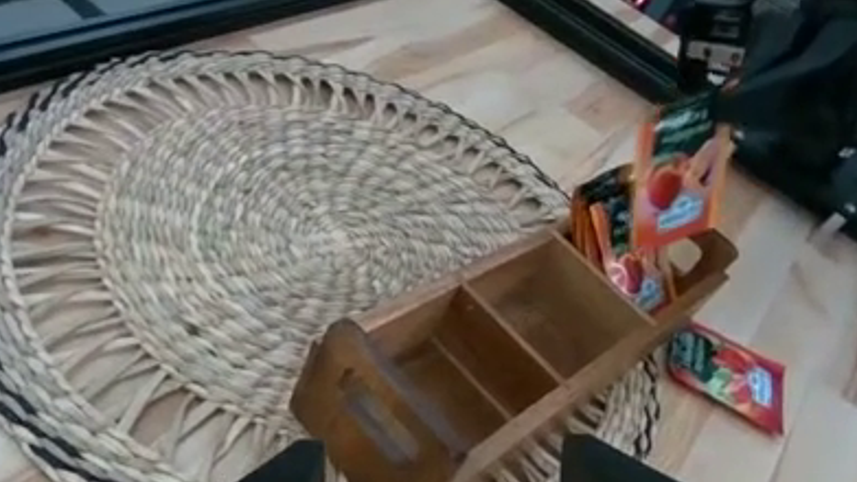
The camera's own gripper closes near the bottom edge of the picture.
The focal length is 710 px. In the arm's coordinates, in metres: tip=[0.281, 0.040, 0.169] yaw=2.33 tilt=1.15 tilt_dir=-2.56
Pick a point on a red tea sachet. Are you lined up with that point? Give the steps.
Red tea sachet: at (682, 180)
Where the gripper would land if lowered straight down: below the image
Offset right in the image ≈ 0.163 m
Offset up in the image ≈ 0.239 m
Image right, in the arm's axes = (cos(yaw), sin(yaw)) = (cos(2.33), sin(2.33)) = (-0.688, 0.725)
Image up, in the arm's axes = (-sin(yaw), cos(yaw)) = (-0.725, -0.688)
Move = offset right · image right + offset up · image up = 0.163 · (-0.688, 0.725) + 0.239 · (-0.725, -0.688) = (-0.285, -0.046) m
New position = tip + move = (0.281, 0.040) + (-0.285, -0.046) = (-0.004, -0.006) m
Length of the move = √((-0.285)² + (-0.046)²) = 0.289 m
Lined up (within 0.02 m)? 0.289 ≥ 0.02, so no
